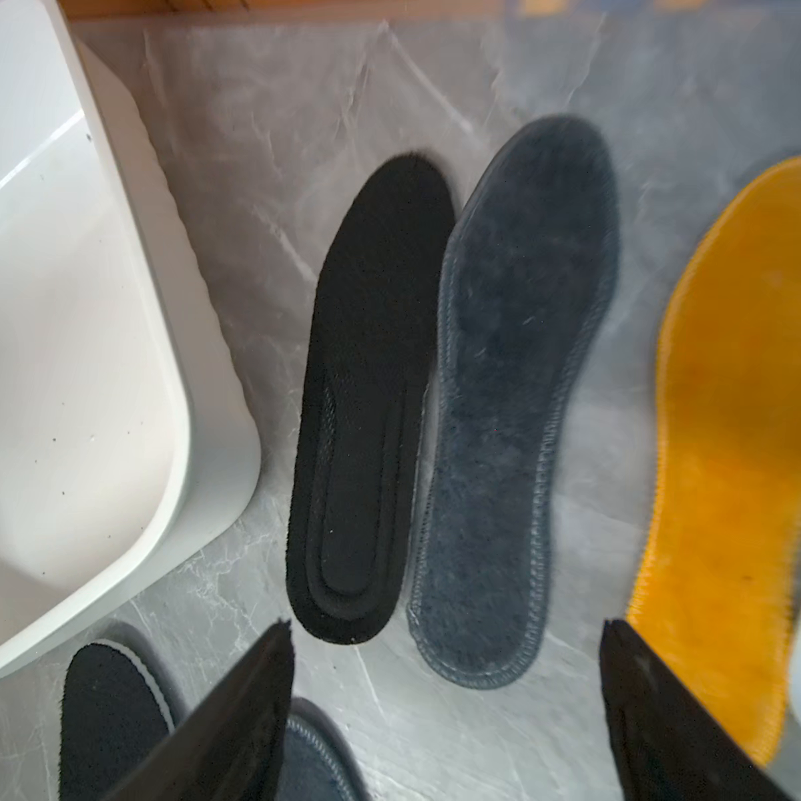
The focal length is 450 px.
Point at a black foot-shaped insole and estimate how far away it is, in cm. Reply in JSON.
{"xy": [370, 357], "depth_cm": 24.0}
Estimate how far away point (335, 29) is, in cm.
29.8
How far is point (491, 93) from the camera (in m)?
0.258
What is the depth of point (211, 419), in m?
0.203
